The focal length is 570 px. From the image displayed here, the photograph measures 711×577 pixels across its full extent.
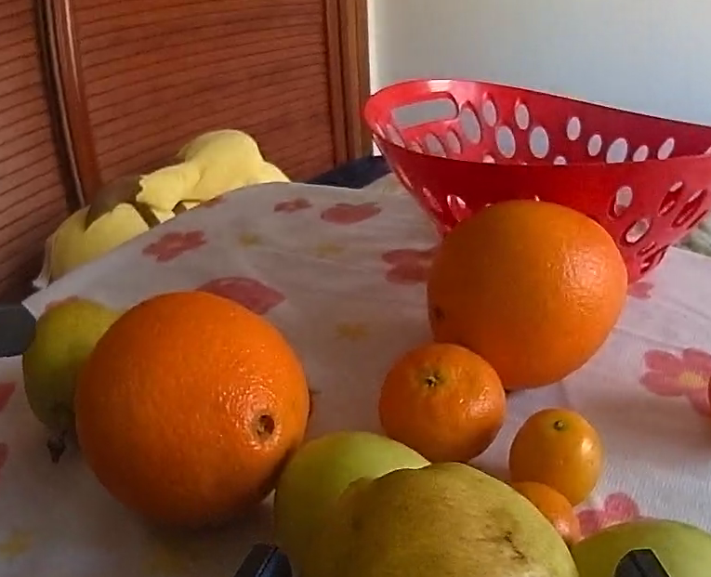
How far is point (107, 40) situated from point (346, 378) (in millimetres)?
837

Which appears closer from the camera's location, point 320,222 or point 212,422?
point 212,422

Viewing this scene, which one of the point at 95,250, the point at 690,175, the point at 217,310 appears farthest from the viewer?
the point at 95,250

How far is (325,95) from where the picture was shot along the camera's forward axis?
52.46 inches

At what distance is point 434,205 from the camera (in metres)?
0.308

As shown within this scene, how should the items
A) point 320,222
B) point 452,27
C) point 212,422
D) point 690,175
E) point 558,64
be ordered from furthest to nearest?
point 452,27 → point 558,64 → point 320,222 → point 690,175 → point 212,422

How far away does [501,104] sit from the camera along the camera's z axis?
0.436 meters

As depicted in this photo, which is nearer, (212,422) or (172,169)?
(212,422)

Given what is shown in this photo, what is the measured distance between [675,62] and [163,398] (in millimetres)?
2085

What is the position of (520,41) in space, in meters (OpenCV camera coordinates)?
(0.577, -0.965, 1.978)

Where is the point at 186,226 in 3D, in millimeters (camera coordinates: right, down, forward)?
(-148, -58, 487)

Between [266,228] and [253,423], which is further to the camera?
[266,228]

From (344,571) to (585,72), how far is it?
7.081 feet

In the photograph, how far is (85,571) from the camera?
0.570 ft

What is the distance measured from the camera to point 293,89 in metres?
1.236

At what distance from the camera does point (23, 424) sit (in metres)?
0.260

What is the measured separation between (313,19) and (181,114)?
438 millimetres

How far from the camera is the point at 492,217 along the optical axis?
23.0 centimetres

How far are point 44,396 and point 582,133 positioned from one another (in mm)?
409

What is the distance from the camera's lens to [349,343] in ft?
0.951

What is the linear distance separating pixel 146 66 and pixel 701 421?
97.8 cm

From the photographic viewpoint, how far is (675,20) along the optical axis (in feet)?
5.294

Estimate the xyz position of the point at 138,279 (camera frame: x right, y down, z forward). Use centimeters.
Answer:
(-16.0, -1.2, 40.1)
